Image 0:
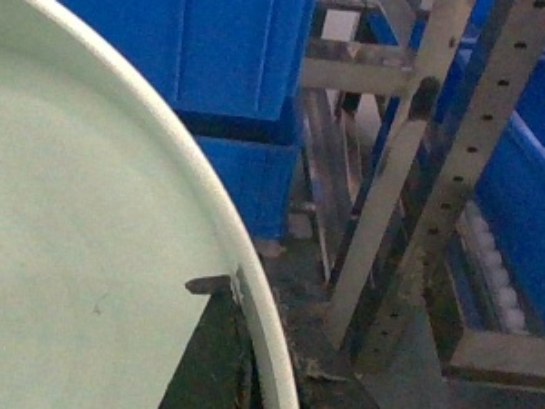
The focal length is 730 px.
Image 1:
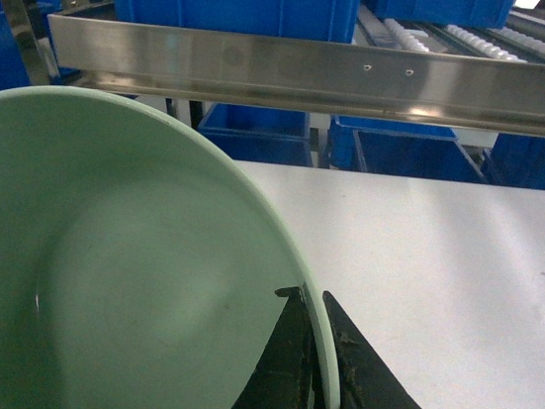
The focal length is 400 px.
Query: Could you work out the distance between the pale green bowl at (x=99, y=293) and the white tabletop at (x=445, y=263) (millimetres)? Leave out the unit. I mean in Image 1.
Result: 462
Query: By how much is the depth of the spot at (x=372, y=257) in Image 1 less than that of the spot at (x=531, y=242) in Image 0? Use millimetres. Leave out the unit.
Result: 495
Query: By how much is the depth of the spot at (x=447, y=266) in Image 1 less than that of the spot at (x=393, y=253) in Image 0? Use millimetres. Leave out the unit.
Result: 572
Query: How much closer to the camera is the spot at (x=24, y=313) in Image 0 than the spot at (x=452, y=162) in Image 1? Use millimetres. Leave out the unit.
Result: 1136
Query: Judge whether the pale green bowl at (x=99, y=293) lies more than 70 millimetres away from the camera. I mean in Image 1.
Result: Yes
